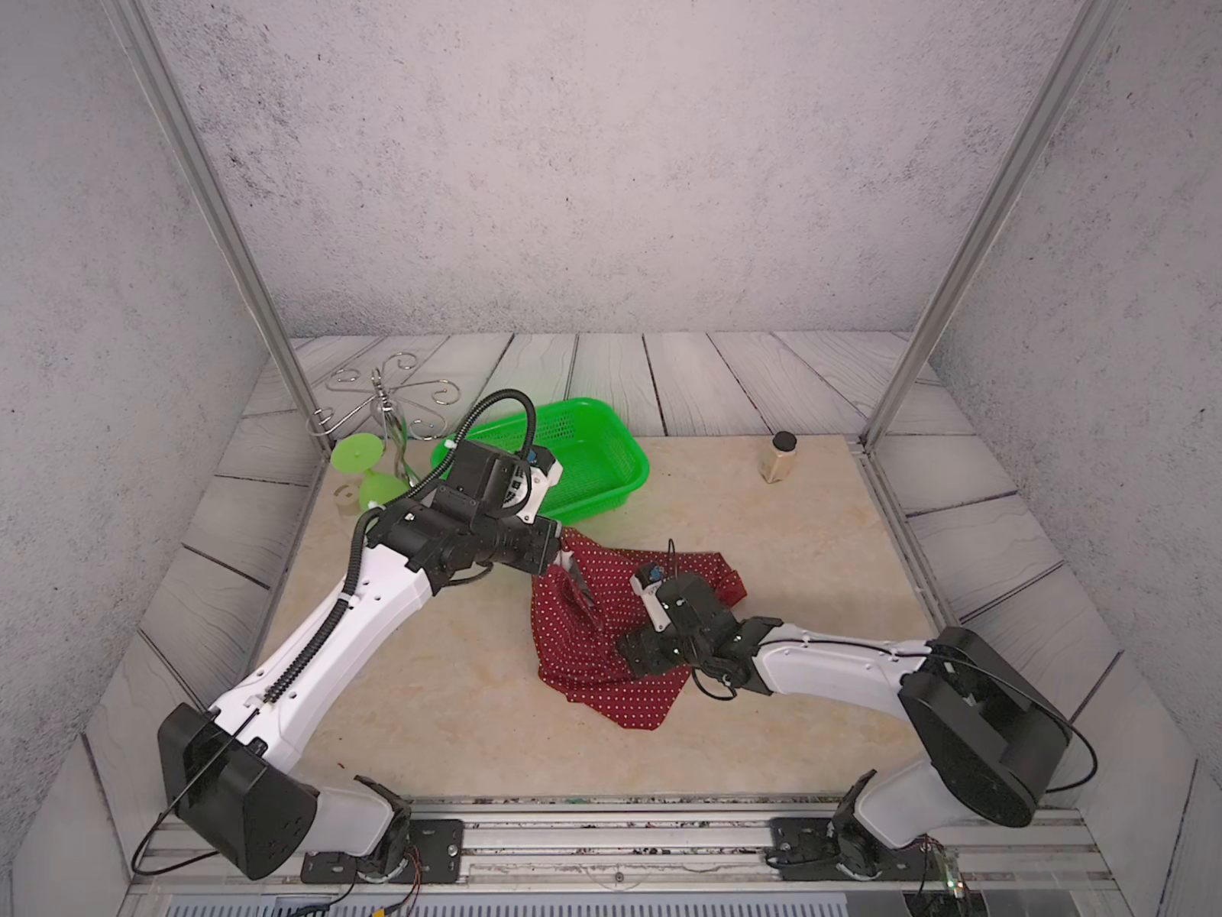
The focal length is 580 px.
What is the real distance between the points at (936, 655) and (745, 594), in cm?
49.7
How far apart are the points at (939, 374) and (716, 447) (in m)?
0.42
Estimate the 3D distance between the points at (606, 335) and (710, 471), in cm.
34.9
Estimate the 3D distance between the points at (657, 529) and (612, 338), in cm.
37.1
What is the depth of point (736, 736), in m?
0.85
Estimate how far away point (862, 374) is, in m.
1.16
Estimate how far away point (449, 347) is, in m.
1.10
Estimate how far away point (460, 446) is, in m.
0.58
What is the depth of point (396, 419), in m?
0.91
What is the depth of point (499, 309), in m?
1.05
